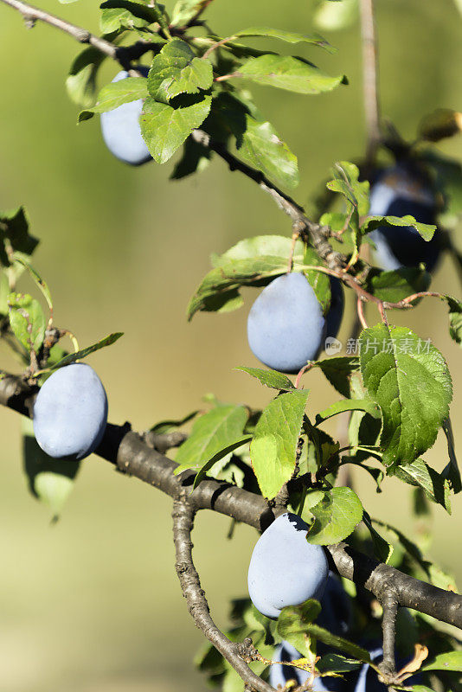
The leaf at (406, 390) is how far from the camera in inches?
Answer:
17.0
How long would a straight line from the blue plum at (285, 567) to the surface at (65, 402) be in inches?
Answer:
5.5
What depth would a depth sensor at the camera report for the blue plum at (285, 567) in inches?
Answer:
17.0
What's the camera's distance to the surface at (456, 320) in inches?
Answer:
19.5
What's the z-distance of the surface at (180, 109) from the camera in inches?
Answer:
18.1
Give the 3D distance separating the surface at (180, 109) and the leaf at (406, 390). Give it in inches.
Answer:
6.3
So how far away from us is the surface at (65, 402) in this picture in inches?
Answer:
19.6
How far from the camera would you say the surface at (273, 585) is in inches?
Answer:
17.1
